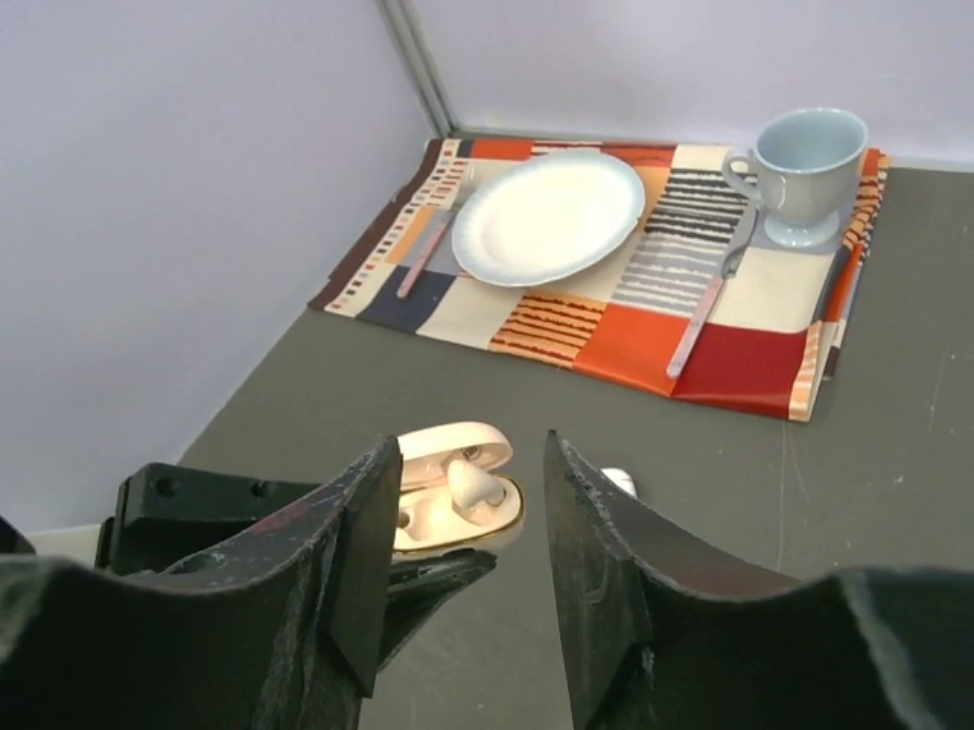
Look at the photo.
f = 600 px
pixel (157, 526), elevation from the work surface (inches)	11.6
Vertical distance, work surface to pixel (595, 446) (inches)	0.0
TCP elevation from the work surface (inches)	12.6
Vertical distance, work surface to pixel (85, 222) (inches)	8.6
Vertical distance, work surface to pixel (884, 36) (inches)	4.2
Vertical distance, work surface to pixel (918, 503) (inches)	0.0
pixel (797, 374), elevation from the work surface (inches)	0.7
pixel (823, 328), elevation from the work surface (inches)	0.6
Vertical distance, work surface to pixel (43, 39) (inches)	13.5
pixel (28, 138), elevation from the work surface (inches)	11.6
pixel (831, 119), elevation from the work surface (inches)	3.7
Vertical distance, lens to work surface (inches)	17.5
